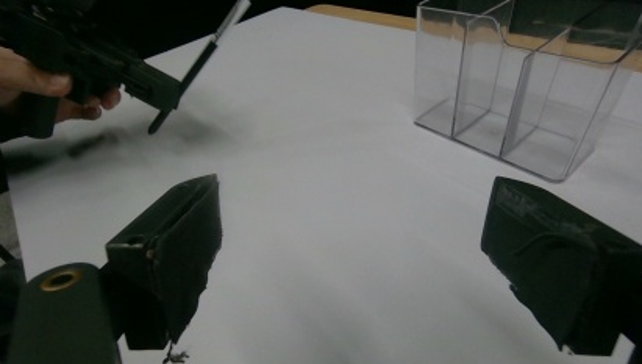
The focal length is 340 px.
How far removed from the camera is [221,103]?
15.46 inches

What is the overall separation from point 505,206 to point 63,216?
0.33 meters

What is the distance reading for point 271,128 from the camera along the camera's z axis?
33.7cm

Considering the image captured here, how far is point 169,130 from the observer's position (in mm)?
365

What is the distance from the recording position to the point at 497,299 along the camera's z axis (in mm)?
180

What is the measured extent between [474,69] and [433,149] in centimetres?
6.9

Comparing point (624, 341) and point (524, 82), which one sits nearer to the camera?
point (624, 341)

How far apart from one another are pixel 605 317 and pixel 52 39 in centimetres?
32.7

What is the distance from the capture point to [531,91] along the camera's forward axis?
0.694ft

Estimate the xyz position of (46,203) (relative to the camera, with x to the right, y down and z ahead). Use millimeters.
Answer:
(-247, 20, 300)

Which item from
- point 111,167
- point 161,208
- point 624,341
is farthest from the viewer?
point 111,167

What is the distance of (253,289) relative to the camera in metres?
0.20

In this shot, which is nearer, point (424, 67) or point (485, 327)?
point (485, 327)

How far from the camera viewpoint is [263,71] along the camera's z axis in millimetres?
447

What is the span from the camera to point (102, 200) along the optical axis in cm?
29.1

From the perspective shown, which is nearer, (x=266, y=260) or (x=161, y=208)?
(x=161, y=208)

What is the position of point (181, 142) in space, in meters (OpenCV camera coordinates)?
(-0.141, -0.040, 0.341)

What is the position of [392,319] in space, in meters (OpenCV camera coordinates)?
(0.038, 0.073, 0.180)

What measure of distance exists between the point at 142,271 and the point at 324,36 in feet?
1.67

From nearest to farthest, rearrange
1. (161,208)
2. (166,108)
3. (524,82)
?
(161,208) < (524,82) < (166,108)

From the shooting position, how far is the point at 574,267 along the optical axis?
0.213 ft

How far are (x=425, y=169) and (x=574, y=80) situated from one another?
0.348ft

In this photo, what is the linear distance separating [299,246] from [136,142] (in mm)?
237
